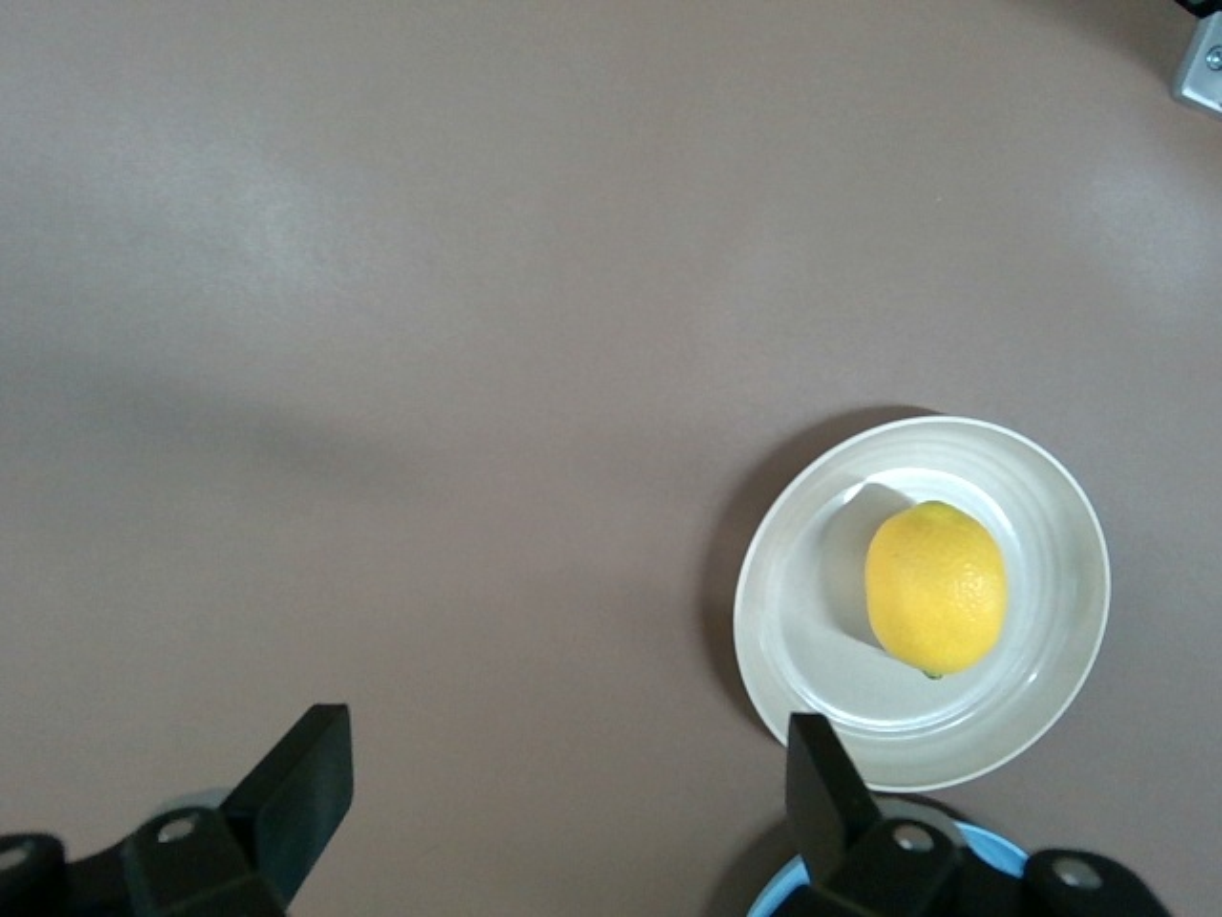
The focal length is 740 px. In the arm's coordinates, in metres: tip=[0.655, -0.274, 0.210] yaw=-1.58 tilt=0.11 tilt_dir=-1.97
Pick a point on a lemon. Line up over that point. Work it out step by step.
Lemon: pixel (934, 587)
Going straight down, the gripper lands at: (555, 537)
Gap right in the picture ≈ 0.168 m
Gap up in the picture ≈ -0.016 m
Picture right, in the arm's axes = (cos(yaw), sin(yaw)) = (cos(-1.58), sin(-1.58)) = (-0.009, -1.000)
Picture up, in the arm's axes = (-sin(yaw), cos(yaw)) = (1.000, -0.009)
Move = gap right · picture right + gap up · picture up = 0.168 · (-0.009, -1.000) + (-0.016) · (1.000, -0.009) = (-0.018, -0.168) m
Goal = tip + move = (0.655, -0.274) + (-0.018, -0.168) = (0.637, -0.442) m
Length of the move = √((-0.018)² + (-0.168)²) = 0.169 m
Already lined up (within 0.02 m)? 0.169 ≥ 0.02, so no
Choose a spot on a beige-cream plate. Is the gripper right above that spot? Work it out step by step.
Beige-cream plate: pixel (1041, 518)
Going straight down, the gripper lands at: (555, 537)
Gap right in the picture ≈ 0.251 m
Gap up in the picture ≈ 0.002 m
Picture right, in the arm's axes = (cos(yaw), sin(yaw)) = (cos(-1.58), sin(-1.58)) = (-0.009, -1.000)
Picture up, in the arm's axes = (-sin(yaw), cos(yaw)) = (1.000, -0.009)
Move = gap right · picture right + gap up · picture up = 0.251 · (-0.009, -1.000) + 0.002 · (1.000, -0.009) = (0.000, -0.251) m
Goal = tip + move = (0.655, -0.274) + (0.000, -0.251) = (0.655, -0.525) m
Length of the move = √(0.000² + (-0.251)²) = 0.251 m
Lined up (within 0.02 m)? 0.251 ≥ 0.02, so no
